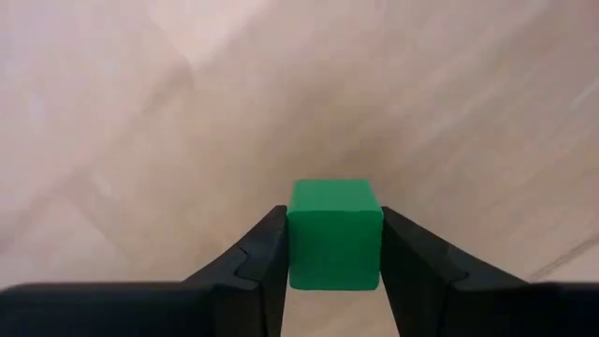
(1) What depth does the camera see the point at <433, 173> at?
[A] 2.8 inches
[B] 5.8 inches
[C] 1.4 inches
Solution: B
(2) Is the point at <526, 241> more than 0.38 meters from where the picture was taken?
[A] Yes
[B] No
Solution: B
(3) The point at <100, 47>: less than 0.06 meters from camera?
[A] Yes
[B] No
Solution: B
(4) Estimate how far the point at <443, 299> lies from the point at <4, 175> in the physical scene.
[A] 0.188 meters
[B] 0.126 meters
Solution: A
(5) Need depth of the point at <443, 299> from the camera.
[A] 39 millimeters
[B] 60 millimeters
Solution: B
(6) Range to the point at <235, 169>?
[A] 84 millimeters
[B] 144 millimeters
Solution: B
